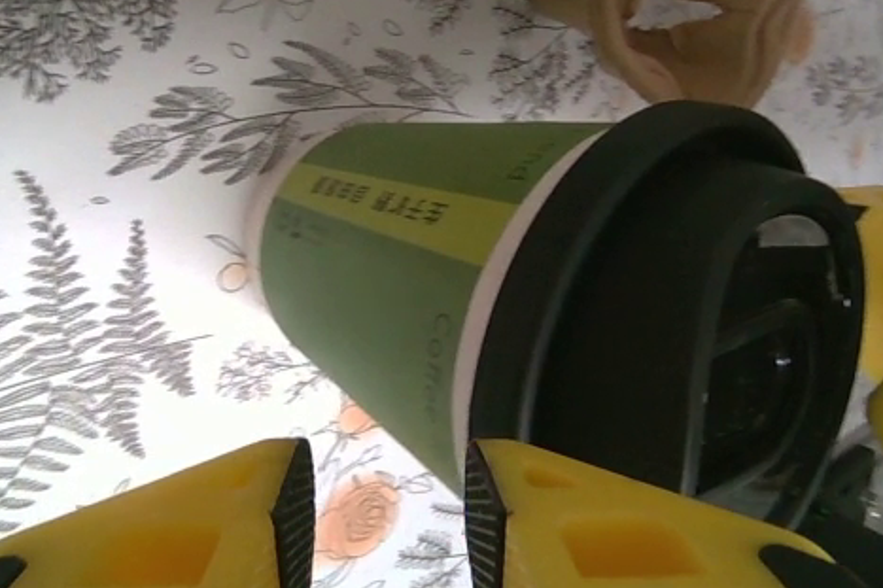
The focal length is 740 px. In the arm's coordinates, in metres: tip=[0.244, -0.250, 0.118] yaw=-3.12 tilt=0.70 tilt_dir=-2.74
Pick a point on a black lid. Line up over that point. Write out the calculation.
Black lid: pixel (670, 343)
Where the gripper would land: (119, 280)
Offset right in the image ≈ 0.032 m
Offset up in the image ≈ 0.014 m (measured in the arm's xy plane; from this camera angle, the point appears below the landing spot)
Image right, in the arm's axes = (cos(yaw), sin(yaw)) = (cos(-3.12), sin(-3.12)) = (-1.000, -0.022)
Image up, in the arm's axes = (-sin(yaw), cos(yaw)) = (0.022, -1.000)
Move = offset right × image right + offset up × image up = 0.032 × (-1.000, -0.022) + 0.014 × (0.022, -1.000) = (-0.032, -0.015) m
Goal = tip + move = (0.244, -0.250) + (-0.032, -0.015) = (0.212, -0.265) m
Distance to move = √((-0.032)² + (-0.015)²) = 0.035 m
Lined up already (within 0.02 m)? 0.035 ≥ 0.02, so no
